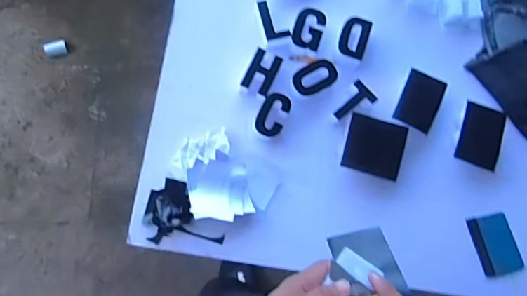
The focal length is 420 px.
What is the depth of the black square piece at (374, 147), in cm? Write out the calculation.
Opposite edges: (345, 139), (403, 155)
True span ≈ 10.7 cm
Span in pixels = √((403 - 345)² + (155 - 139)²) = 60 px
Depth = focal length × true span / span in pixels = 420 × 10.7 / 60 = 74.9 cm
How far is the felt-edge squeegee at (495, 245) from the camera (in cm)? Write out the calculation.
Opposite edges: (483, 216), (506, 276)
True span ≈ 11.4 cm
Span in pixels = √((506 - 483)² + (276 - 216)²) = 64 px
Depth = focal length × true span / span in pixels = 420 × 11.4 / 64 = 74.8 cm
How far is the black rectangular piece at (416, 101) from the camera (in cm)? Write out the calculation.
Opposite edges: (430, 76), (409, 127)
True span ≈ 10.0 cm
Span in pixels = √((430 - 409)² + (127 - 76)²) = 55 px
Depth = focal length × true span / span in pixels = 420 × 10.0 / 55 = 76.4 cm
